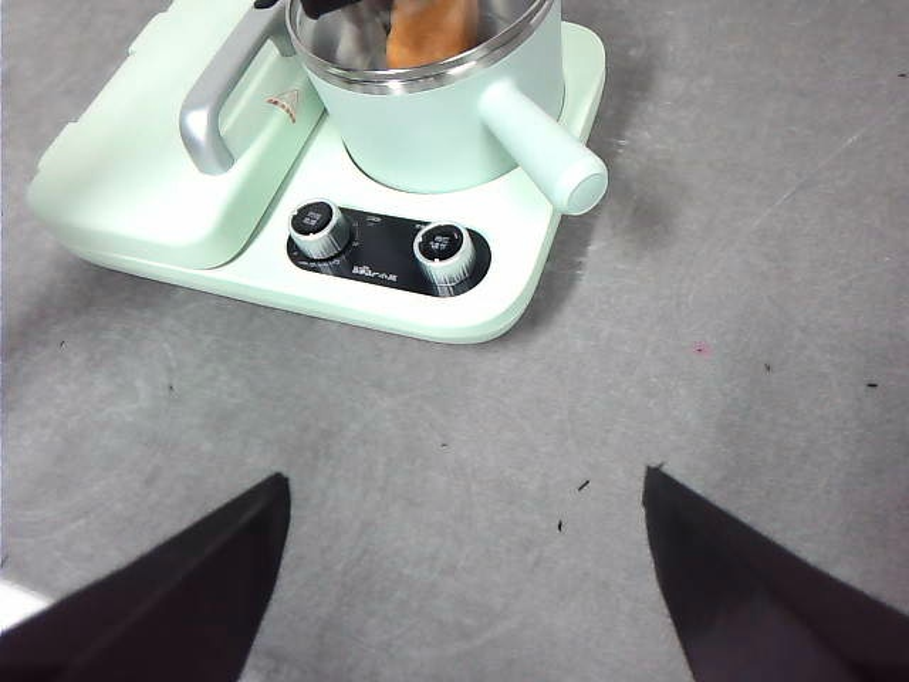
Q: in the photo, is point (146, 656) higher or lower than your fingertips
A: Lower.
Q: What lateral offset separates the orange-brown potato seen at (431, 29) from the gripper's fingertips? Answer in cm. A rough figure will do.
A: 2cm left.
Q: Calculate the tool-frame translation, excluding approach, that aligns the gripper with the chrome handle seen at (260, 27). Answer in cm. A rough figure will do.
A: 13cm left / 11cm up.
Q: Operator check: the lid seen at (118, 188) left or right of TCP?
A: Left.
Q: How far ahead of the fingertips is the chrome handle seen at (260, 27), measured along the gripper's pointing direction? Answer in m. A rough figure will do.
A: 0.35m.
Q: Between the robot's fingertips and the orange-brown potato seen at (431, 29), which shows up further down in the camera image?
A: The robot's fingertips.
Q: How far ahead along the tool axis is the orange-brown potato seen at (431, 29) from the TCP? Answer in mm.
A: 300mm.
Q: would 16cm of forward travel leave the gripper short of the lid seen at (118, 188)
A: Yes.
